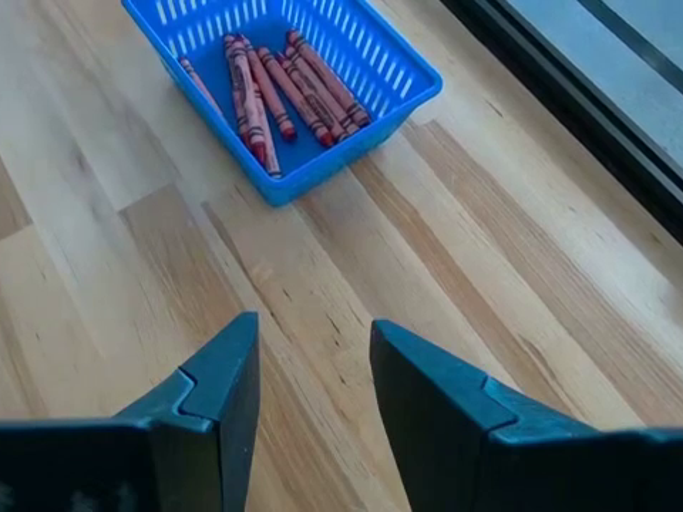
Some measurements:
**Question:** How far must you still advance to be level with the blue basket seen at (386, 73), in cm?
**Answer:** 19.5

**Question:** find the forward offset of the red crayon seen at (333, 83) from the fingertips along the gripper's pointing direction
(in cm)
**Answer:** 22.0

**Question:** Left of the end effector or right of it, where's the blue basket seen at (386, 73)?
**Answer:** right

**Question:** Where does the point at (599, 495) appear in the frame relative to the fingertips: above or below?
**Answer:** below

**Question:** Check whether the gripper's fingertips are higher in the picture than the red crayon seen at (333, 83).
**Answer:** no

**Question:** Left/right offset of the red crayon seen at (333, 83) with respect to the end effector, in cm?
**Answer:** 2.1 right

